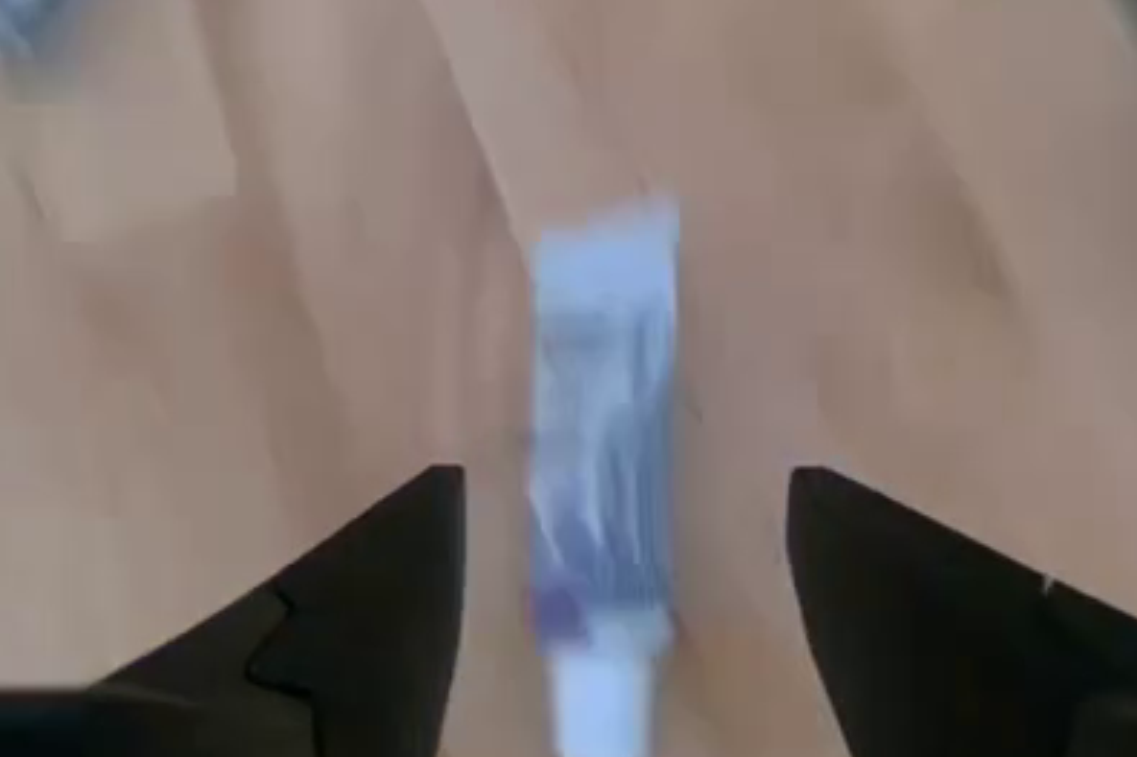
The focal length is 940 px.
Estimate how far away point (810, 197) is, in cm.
20.3
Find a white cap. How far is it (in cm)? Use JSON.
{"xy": [603, 677], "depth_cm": 16.0}
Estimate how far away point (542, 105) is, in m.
0.211
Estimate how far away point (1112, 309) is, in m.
0.195
